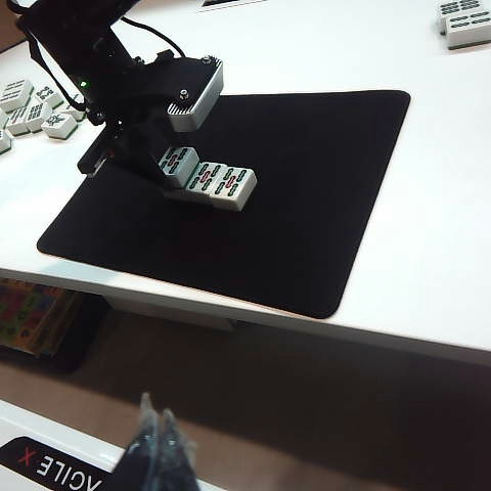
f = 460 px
### How far forward is the tile, measured from the fingertips along where the gripper points?
The tile: 15.6 in.

